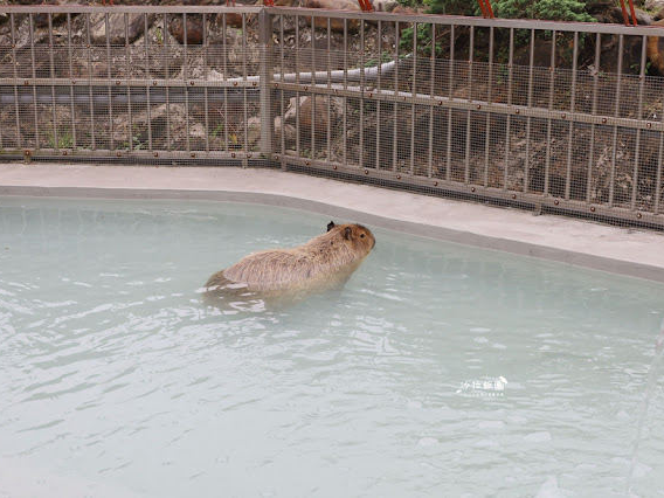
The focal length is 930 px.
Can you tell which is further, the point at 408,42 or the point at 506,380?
the point at 408,42

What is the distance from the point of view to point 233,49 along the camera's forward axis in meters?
13.9

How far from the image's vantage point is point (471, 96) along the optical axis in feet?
39.3

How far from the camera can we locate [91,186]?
13297 millimetres

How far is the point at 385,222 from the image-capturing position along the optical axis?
38.5ft

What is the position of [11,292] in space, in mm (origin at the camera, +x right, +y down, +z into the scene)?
(-3169, 433, 9202)

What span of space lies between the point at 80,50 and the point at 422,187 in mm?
5686

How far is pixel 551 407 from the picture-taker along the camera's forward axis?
271 inches

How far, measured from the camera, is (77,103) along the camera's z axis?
1447 centimetres

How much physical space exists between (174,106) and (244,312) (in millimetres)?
6845

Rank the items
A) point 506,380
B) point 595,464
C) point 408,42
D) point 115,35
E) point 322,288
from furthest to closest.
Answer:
point 115,35, point 408,42, point 322,288, point 506,380, point 595,464

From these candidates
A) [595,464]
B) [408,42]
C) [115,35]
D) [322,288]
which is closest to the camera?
[595,464]

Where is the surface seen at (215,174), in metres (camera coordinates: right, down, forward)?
(-1.76, -1.12, 14.07)

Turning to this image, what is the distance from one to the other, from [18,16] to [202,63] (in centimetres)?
746

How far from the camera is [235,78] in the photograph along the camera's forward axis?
46.4ft

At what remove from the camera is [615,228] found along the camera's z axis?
437 inches

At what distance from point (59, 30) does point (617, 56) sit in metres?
11.7

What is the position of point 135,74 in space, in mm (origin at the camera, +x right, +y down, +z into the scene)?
(-3023, -2682, 14287)

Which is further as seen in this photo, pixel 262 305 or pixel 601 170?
pixel 601 170

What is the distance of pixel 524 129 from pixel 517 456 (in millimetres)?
6406

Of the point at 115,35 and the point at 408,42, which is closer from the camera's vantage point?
the point at 408,42

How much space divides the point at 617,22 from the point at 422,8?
4.09 meters

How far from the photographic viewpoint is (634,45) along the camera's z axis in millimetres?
12192
